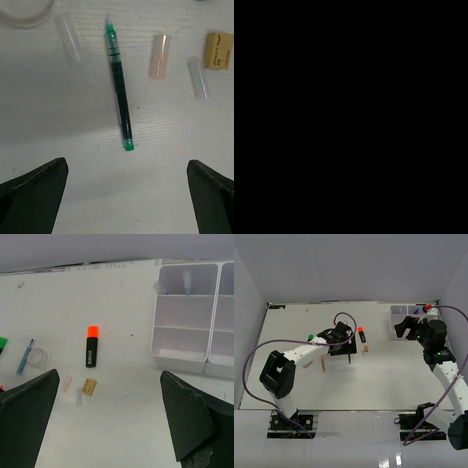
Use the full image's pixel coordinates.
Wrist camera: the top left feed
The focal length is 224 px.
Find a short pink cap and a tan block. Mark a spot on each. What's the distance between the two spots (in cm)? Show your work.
Short pink cap: at (160, 56), depth: about 20.9 cm
Tan block: at (219, 50), depth: about 20.9 cm
Difference in the image plane: about 5.6 cm
Depth difference = 20.9 - 20.9 = 0.0 cm
Distance = sqrt(difference in the image plane^2 + depth difference^2) = sqrt(5.6^2 + 0.0^2) = 5.6 cm
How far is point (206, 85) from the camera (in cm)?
22.9
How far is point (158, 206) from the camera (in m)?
0.268
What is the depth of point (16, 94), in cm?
18.9
